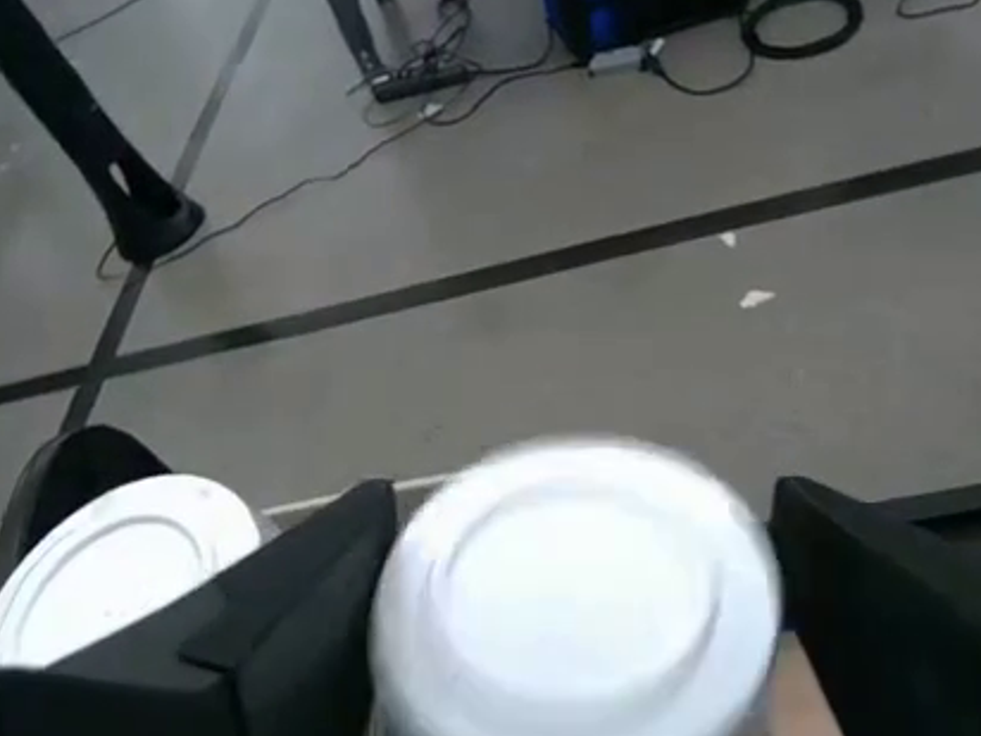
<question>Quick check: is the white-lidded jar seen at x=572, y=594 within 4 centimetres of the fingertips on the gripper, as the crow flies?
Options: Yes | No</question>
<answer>Yes</answer>
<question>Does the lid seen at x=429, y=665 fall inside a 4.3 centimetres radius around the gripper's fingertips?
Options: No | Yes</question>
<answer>Yes</answer>
